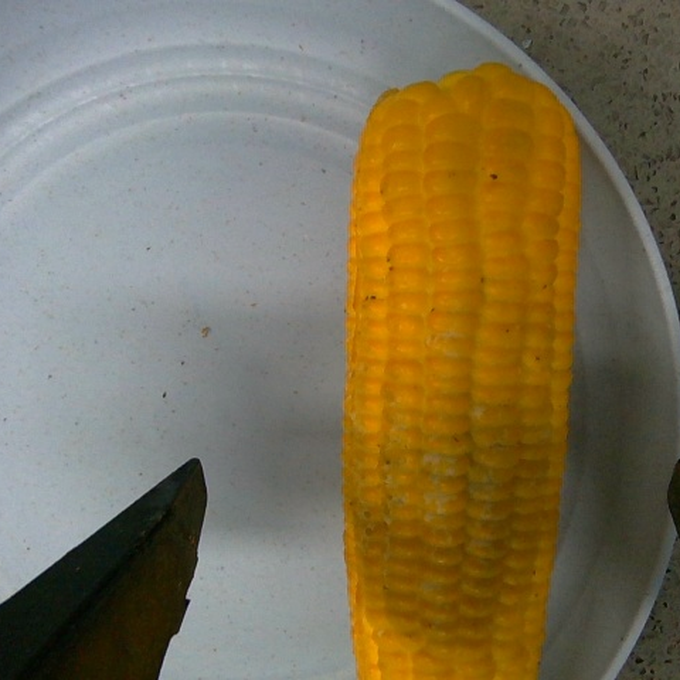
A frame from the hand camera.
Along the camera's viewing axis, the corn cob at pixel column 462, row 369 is ten centimetres out.
